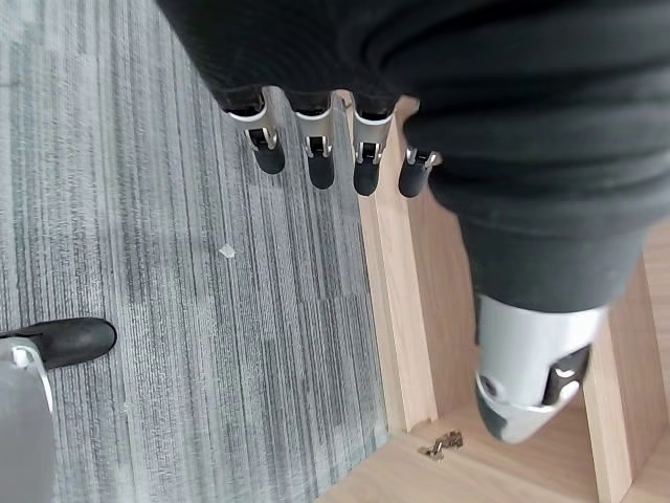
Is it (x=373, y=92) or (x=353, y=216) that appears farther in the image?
(x=353, y=216)

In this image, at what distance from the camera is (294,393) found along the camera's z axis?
0.671 meters

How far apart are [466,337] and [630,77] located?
0.918 meters

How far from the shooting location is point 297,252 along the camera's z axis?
0.720 m

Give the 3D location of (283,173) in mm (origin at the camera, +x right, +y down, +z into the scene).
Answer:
(-130, -211, 725)

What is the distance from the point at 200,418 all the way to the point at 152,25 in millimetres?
713

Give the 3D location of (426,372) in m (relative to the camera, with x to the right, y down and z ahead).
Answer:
(0.206, 0.254, 0.801)

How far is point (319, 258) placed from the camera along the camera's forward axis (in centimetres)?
75.1

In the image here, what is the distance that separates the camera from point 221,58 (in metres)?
0.072

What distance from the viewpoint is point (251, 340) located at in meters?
0.635

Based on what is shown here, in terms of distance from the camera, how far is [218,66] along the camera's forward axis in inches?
2.96

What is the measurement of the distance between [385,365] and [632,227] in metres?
0.779

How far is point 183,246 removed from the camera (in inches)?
23.08

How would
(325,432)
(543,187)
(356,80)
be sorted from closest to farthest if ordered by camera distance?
(543,187) < (356,80) < (325,432)

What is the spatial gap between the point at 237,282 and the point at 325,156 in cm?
51.4

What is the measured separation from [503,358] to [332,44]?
7.2 cm

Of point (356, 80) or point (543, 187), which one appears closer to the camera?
point (543, 187)

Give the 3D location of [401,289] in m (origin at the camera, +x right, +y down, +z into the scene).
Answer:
(0.144, 0.051, 0.793)

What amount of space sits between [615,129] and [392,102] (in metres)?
0.080

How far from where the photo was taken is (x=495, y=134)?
0.049 m

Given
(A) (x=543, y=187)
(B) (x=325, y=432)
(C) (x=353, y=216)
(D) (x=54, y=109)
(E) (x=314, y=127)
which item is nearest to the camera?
(A) (x=543, y=187)

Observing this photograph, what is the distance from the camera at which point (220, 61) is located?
0.240 feet

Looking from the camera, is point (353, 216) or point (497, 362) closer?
point (497, 362)
